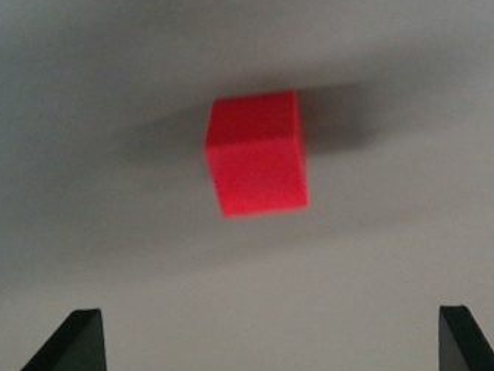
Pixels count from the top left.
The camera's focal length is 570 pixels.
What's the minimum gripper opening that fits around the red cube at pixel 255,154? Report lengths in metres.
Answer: 0.036 meters
